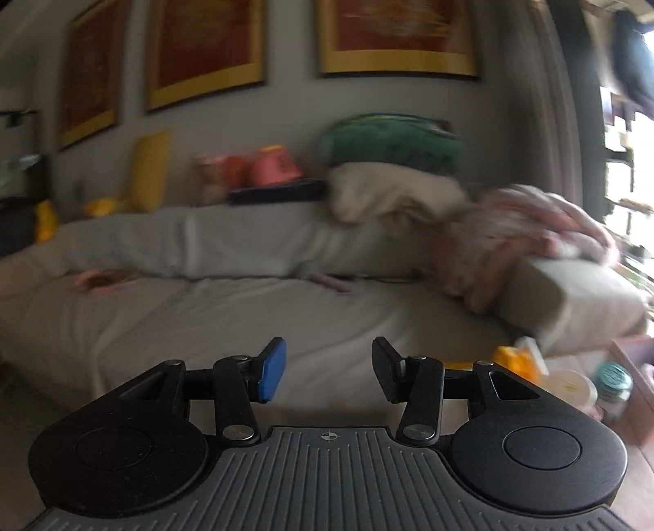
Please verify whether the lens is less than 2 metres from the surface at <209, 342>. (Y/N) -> Y.
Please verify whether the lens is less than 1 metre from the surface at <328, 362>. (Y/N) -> Y.
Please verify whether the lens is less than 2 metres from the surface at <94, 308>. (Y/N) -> Y.
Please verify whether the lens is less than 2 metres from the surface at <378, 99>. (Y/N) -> Y.
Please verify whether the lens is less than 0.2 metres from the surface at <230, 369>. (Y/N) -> Y.
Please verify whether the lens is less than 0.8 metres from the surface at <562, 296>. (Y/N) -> Y.
